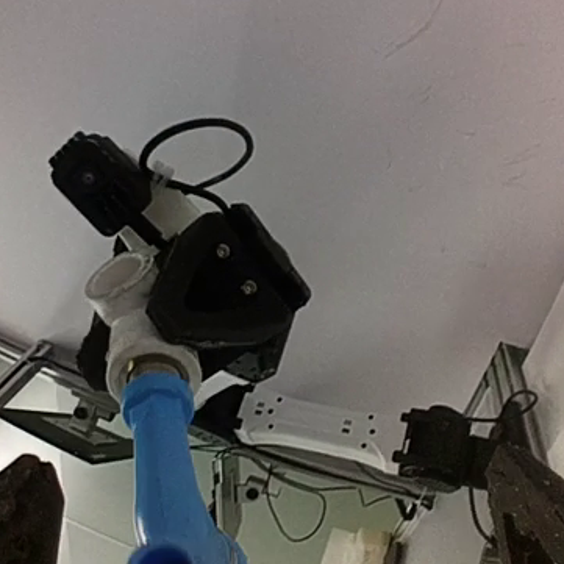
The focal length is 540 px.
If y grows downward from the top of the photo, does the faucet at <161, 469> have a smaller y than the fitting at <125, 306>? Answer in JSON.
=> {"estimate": "no"}
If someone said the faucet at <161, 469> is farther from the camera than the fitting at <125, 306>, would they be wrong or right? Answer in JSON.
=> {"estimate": "wrong"}
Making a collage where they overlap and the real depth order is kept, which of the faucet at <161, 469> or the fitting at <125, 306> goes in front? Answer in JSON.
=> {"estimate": "the faucet"}
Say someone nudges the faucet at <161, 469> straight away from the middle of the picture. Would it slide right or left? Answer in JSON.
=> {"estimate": "left"}
